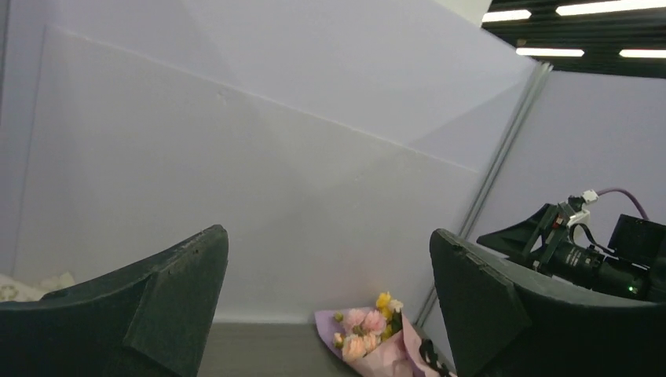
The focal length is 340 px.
Q: i need the depth for the spot at pixel <211, 206>
Answer in inches.
A: 31.2
Q: What's the length of the vector from the spot at pixel <389, 289> to the spot at pixel <503, 76>? Answer in inches.
A: 29.0
Q: For this image, is the spot at pixel <631, 268> less than 30 inches away from the camera? (yes/no)
A: yes
Q: Not the pixel distance, the real one: how far is the spot at pixel <515, 147> from the spot at pixel <631, 268>? Answer in inches.
A: 24.4
Q: What depth does the camera see the spot at pixel <392, 282> at? Answer in inches.
A: 43.8
